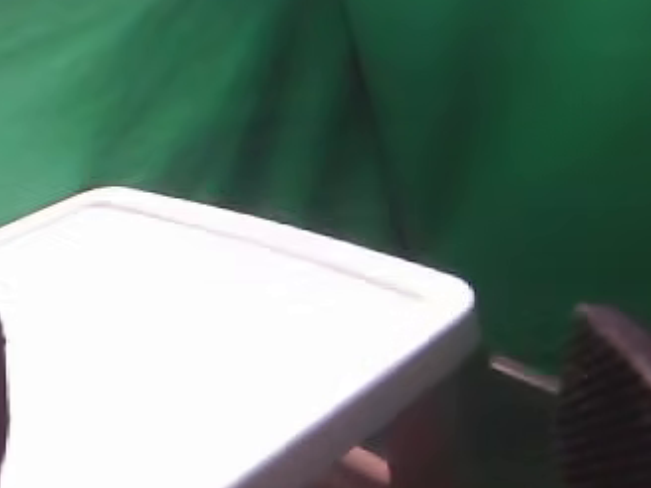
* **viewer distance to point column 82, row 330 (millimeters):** 355
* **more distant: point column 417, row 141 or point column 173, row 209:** point column 417, row 141
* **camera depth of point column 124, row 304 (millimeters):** 369
